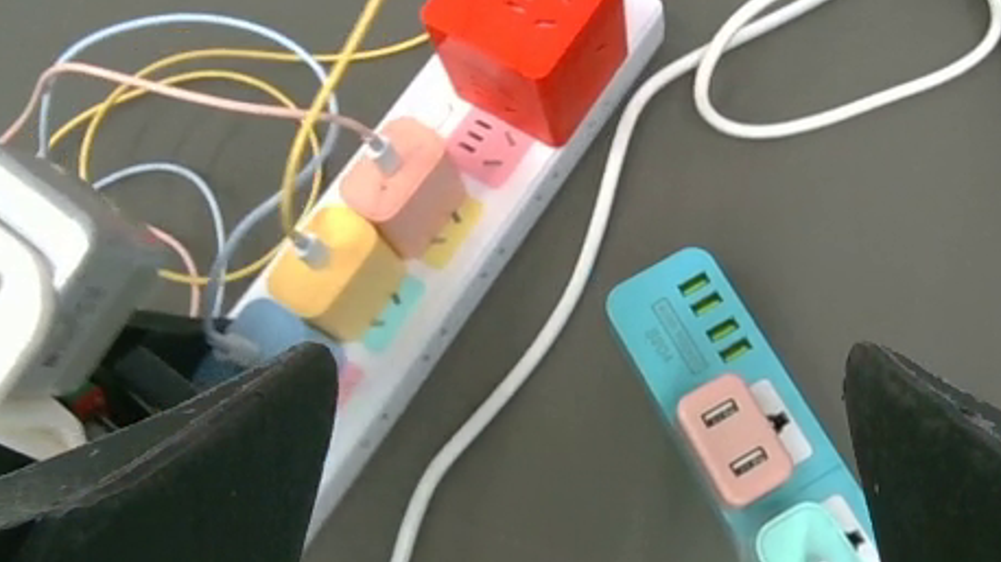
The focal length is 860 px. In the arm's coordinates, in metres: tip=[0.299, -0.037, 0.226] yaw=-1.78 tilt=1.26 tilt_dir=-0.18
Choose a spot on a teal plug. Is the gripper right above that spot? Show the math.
Teal plug: pixel (801, 539)
Where the gripper would land: (625, 498)
Error right in the image ≈ 0.058 m
Error up in the image ≈ -0.021 m
Image right, in the arm's axes = (cos(yaw), sin(yaw)) = (cos(-1.78), sin(-1.78)) = (-0.208, -0.978)
Image up, in the arm's axes = (-sin(yaw), cos(yaw)) = (0.978, -0.208)
Move = error right * image right + error up * image up = 0.058 * (-0.208, -0.978) + (-0.021) * (0.978, -0.208) = (-0.033, -0.052) m
Target = tip + move = (0.299, -0.037) + (-0.033, -0.052) = (0.266, -0.089) m
Distance to move = sqrt((-0.033)^2 + (-0.052)^2) = 0.062 m
Lined up (within 0.02 m)? 0.062 >= 0.02, so no
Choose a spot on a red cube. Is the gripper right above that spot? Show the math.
Red cube: pixel (525, 18)
Where the gripper would land: (625, 498)
Error right in the image ≈ -0.034 m
Error up in the image ≈ 0.162 m
Image right, in the arm's axes = (cos(yaw), sin(yaw)) = (cos(-1.78), sin(-1.78)) = (-0.208, -0.978)
Image up, in the arm's axes = (-sin(yaw), cos(yaw)) = (0.978, -0.208)
Move = error right * image right + error up * image up = -0.034 * (-0.208, -0.978) + 0.162 * (0.978, -0.208) = (0.166, 0.000) m
Target = tip + move = (0.299, -0.037) + (0.166, 0.000) = (0.465, -0.037) m
Distance to move = sqrt(0.166^2 + 0.000^2) = 0.166 m
Lined up (within 0.02 m)? 0.166 >= 0.02, so no
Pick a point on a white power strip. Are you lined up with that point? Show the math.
White power strip: pixel (387, 364)
Where the gripper would land: (625, 498)
Error right in the image ≈ -0.094 m
Error up in the image ≈ 0.049 m
Image right, in the arm's axes = (cos(yaw), sin(yaw)) = (cos(-1.78), sin(-1.78)) = (-0.208, -0.978)
Image up, in the arm's axes = (-sin(yaw), cos(yaw)) = (0.978, -0.208)
Move = error right * image right + error up * image up = -0.094 * (-0.208, -0.978) + 0.049 * (0.978, -0.208) = (0.067, 0.082) m
Target = tip + move = (0.299, -0.037) + (0.067, 0.082) = (0.366, 0.045) m
Distance to move = sqrt(0.067^2 + 0.082^2) = 0.106 m
Lined up (within 0.02 m)? 0.106 >= 0.02, so no
